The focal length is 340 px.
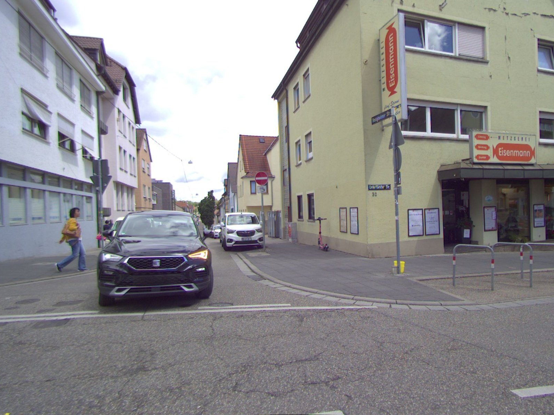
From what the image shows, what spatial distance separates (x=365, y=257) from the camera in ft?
32.5

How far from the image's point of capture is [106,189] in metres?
26.3

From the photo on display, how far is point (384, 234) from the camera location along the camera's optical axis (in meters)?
10.9

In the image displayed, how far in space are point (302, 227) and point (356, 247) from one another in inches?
243

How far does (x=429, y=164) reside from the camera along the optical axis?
37.6ft

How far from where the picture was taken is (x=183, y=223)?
8664 mm

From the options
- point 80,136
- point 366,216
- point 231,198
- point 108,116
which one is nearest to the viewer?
point 366,216

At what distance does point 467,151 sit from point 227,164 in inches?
1851

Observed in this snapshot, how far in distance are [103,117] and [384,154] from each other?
22.9 metres

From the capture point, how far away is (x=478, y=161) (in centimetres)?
1089

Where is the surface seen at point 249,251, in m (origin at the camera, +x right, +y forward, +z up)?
(-1.01, 13.17, -1.63)

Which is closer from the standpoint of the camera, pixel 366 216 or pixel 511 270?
pixel 511 270

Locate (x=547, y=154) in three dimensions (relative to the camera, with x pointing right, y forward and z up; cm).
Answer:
(1115, 1339, 212)

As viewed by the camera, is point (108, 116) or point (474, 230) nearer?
point (474, 230)

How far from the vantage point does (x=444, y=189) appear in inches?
561

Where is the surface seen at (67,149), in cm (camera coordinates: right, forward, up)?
(-1016, 1734, 270)

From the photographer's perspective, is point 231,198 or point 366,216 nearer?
point 366,216

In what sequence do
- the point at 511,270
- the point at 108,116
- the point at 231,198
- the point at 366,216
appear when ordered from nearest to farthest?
the point at 511,270 < the point at 366,216 < the point at 108,116 < the point at 231,198

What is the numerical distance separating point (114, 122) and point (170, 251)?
968 inches

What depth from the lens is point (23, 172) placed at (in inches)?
528

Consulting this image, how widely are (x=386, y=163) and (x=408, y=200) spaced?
4.82 ft

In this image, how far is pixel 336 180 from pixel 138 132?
33885 mm

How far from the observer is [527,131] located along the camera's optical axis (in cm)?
1300
